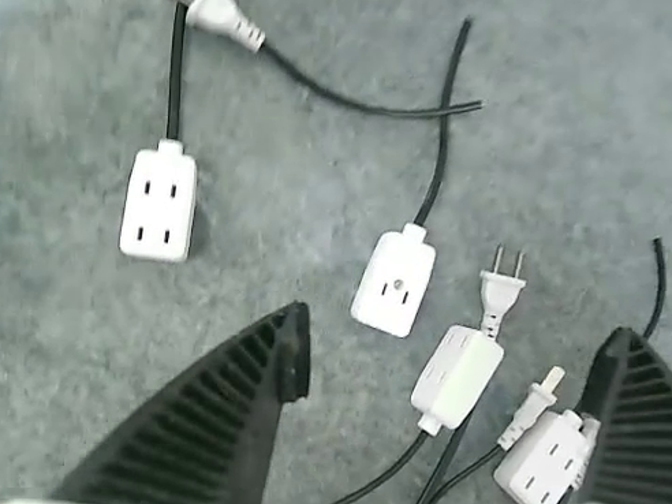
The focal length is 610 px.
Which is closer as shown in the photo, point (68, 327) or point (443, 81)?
point (68, 327)

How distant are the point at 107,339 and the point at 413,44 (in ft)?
0.741

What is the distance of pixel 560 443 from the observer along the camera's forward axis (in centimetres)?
32.8

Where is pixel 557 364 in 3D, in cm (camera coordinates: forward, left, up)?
(35.2, -12.7, -6.4)

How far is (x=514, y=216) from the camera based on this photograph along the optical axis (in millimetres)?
353

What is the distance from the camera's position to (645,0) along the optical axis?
386 mm

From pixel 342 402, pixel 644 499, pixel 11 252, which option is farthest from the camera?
pixel 342 402

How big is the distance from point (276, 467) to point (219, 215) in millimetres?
129

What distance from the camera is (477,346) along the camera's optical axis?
1.025ft

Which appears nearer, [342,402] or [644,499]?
[644,499]

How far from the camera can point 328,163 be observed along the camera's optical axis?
0.330m

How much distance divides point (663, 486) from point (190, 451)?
0.065m

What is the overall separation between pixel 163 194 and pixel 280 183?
0.201ft

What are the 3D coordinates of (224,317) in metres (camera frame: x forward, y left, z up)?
(0.312, 0.055, -0.033)

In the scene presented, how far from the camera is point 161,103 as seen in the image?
312 millimetres

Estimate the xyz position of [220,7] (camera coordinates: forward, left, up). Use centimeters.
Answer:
(30.8, 5.8, 12.3)

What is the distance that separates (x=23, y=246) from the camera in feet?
0.967

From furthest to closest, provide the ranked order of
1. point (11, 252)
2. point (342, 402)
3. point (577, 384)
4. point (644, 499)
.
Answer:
point (577, 384), point (342, 402), point (11, 252), point (644, 499)

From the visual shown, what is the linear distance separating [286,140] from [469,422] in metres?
0.182

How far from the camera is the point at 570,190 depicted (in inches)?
14.28

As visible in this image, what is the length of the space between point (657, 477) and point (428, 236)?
0.849 feet

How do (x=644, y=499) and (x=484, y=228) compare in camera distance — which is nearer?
(x=644, y=499)

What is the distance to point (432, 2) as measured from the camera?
1.153 feet
